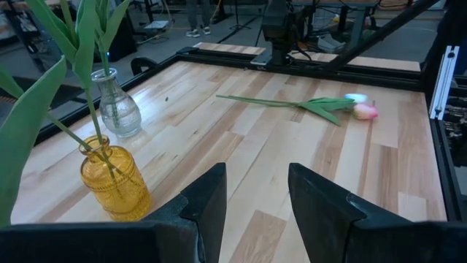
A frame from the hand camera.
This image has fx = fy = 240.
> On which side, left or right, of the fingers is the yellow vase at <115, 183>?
left
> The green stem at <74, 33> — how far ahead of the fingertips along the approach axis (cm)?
12.3 cm
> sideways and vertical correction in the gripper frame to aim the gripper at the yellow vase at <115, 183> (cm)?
left by 16.1 cm; down by 10.4 cm
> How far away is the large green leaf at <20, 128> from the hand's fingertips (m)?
0.115 m
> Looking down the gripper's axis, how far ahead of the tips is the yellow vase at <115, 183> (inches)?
6.2 in
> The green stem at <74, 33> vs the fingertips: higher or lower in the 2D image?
higher
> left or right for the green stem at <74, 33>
left
